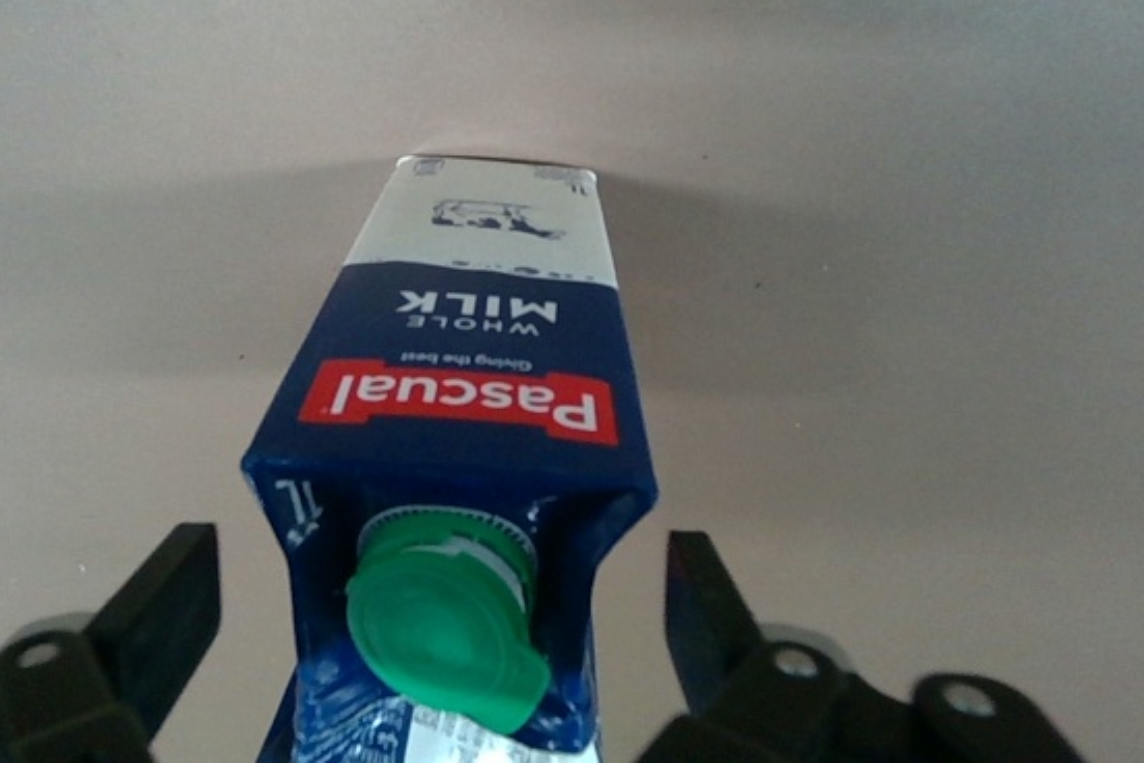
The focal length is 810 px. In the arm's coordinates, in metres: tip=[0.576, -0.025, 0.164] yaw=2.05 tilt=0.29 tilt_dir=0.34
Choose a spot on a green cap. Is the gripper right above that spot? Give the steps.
Green cap: pixel (444, 618)
Spot straight below the gripper: (443, 578)
Gap right in the picture ≈ 0.004 m
Gap up in the picture ≈ 0.024 m (as if seen from straight overhead; perspective puts the point's pixel below the landing spot)
Picture right, in the arm's axes = (cos(yaw), sin(yaw)) = (cos(2.05), sin(2.05)) = (-0.461, 0.887)
Picture up, in the arm's axes = (-sin(yaw), cos(yaw)) = (-0.887, -0.461)
Move = gap right × picture right + gap up × picture up = 0.004 × (-0.461, 0.887) + 0.024 × (-0.887, -0.461) = (-0.023, -0.008) m
Goal = tip + move = (0.576, -0.025) + (-0.023, -0.008) = (0.553, -0.033) m
Length of the move = √((-0.023)² + (-0.008)²) = 0.024 m
Lined up (within 0.02 m)? 0.024 ≥ 0.02, so no
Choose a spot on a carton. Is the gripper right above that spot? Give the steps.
Carton: pixel (469, 370)
Spot straight below the gripper: (443, 578)
Gap right in the picture ≈ 0.006 m
Gap up in the picture ≈ 0.043 m
Picture right, in the arm's axes = (cos(yaw), sin(yaw)) = (cos(2.05), sin(2.05)) = (-0.461, 0.887)
Picture up, in the arm's axes = (-sin(yaw), cos(yaw)) = (-0.887, -0.461)
Move = gap right × picture right + gap up × picture up = 0.006 × (-0.461, 0.887) + 0.043 × (-0.887, -0.461) = (-0.041, -0.015) m
Goal = tip + move = (0.576, -0.025) + (-0.041, -0.015) = (0.535, -0.040) m
Length of the move = √((-0.041)² + (-0.015)²) = 0.044 m
Lined up (within 0.02 m)? 0.044 ≥ 0.02, so no
